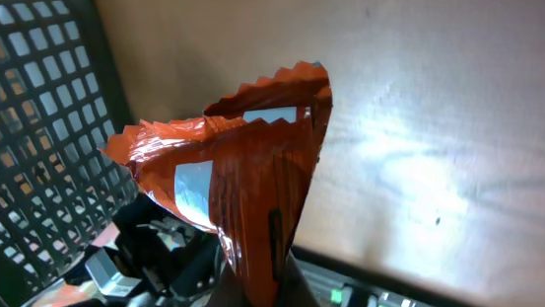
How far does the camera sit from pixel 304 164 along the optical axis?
0.082m

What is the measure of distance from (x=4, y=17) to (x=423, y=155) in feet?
1.512

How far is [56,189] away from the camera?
0.404 m

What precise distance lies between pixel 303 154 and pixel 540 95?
0.261 meters

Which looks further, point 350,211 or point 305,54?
point 350,211

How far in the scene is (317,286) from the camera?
18.69 inches

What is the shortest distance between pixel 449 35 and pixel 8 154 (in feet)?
1.516

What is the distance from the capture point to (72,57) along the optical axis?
1.296ft

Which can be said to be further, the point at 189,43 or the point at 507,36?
the point at 189,43

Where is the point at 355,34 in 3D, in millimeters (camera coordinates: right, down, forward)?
(73, -105, 286)

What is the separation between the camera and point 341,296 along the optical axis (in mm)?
456

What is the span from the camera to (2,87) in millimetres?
331

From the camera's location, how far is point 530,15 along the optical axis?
0.750 ft

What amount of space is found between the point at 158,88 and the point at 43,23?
150 millimetres

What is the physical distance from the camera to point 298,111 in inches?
3.44

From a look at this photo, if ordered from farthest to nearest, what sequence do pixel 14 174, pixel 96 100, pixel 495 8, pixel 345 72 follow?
pixel 96 100, pixel 14 174, pixel 345 72, pixel 495 8

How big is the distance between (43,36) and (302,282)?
0.435m

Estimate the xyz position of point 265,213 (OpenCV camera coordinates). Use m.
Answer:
(-0.002, 0.015, 0.078)

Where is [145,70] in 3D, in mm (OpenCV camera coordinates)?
(-177, -115, 433)

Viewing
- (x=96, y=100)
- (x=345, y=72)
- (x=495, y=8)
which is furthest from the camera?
(x=96, y=100)

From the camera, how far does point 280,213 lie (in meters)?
0.078

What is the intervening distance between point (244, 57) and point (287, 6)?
0.244ft

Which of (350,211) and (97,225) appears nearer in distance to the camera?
(350,211)
